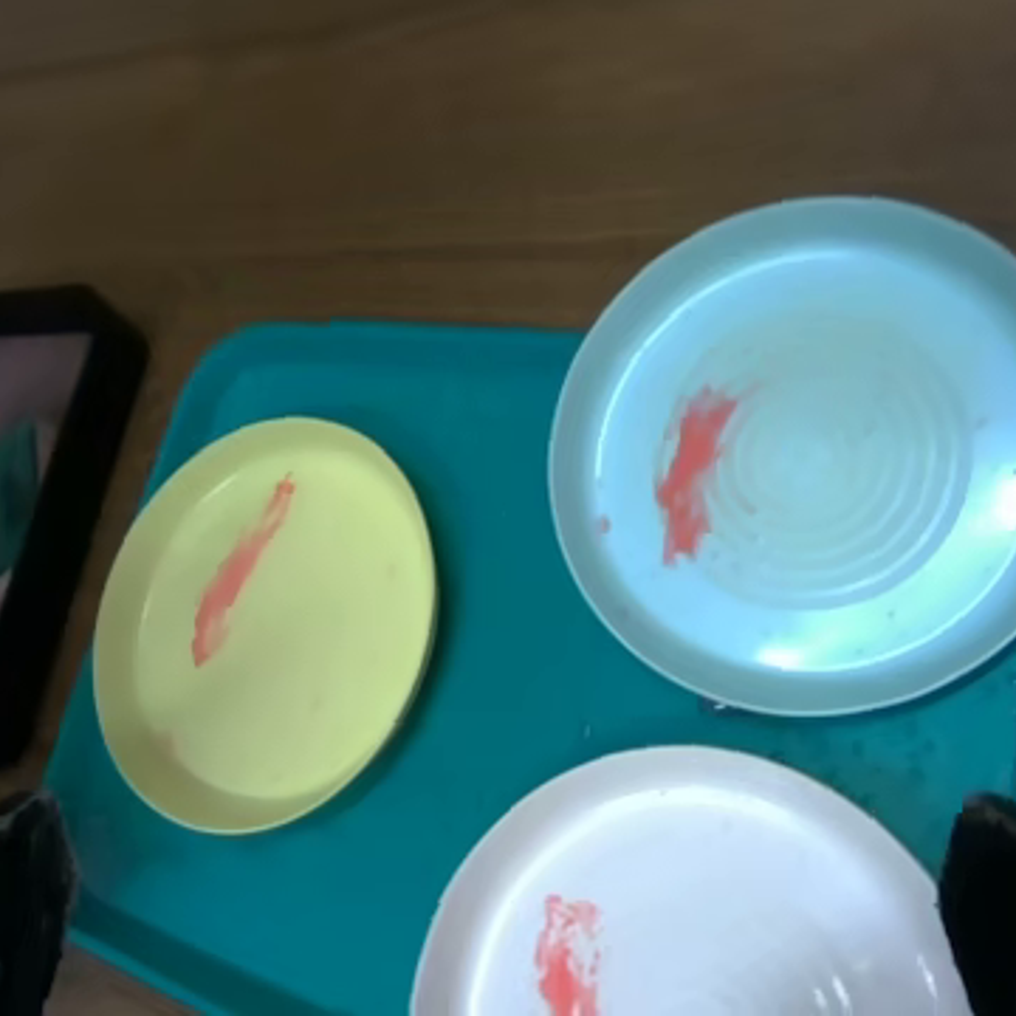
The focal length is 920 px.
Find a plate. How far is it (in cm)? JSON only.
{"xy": [269, 594], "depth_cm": 42.8}
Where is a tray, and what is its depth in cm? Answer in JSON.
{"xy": [269, 921], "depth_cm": 37.6}
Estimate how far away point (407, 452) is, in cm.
42.4
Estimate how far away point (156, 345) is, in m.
0.53
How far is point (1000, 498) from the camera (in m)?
0.30
